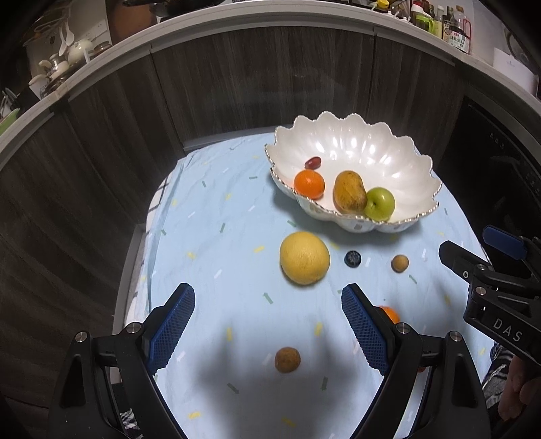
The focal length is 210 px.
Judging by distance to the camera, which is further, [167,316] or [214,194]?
[214,194]

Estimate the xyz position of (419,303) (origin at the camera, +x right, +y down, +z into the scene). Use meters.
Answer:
(0.191, 0.093, 0.200)

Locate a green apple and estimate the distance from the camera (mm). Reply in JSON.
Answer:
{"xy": [379, 203], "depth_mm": 245}

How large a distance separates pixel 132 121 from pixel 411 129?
934 millimetres

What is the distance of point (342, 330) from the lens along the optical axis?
0.199 metres

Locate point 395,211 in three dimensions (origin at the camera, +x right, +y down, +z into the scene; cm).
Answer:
(19.5, -2.7, 27.7)

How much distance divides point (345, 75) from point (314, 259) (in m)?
0.533

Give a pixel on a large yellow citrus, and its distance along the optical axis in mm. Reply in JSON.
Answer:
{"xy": [304, 257], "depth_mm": 208}

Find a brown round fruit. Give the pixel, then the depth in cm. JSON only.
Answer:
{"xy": [286, 360], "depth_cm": 16.9}

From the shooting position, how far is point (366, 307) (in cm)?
8.3

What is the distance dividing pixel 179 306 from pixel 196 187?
29.7 cm

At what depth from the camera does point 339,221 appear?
0.746ft

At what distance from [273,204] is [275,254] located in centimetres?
8.7

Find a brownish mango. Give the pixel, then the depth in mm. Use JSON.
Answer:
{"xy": [349, 191], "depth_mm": 259}

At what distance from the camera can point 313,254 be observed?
0.687ft

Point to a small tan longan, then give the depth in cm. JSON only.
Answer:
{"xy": [400, 263], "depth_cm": 22.3}

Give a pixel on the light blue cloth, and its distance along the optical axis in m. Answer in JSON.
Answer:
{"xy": [216, 236], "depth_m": 0.284}

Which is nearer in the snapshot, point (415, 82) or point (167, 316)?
point (167, 316)

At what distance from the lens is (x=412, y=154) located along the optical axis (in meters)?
0.295

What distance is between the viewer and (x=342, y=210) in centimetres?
28.3

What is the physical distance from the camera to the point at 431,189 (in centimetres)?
24.2

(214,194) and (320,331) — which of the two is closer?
(320,331)

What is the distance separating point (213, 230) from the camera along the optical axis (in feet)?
0.957
